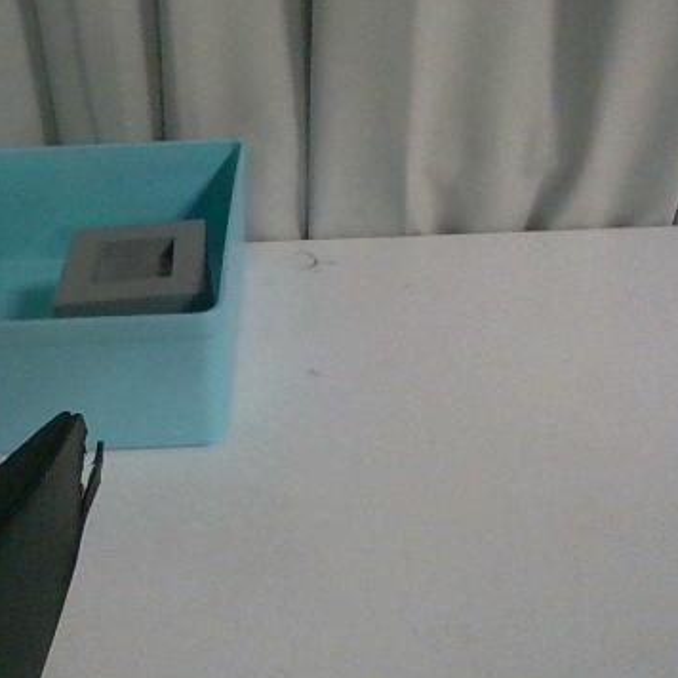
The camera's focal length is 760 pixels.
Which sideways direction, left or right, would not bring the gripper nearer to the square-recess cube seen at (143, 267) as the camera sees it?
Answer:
right
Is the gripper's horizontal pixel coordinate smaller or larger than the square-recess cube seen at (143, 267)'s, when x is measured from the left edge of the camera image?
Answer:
larger
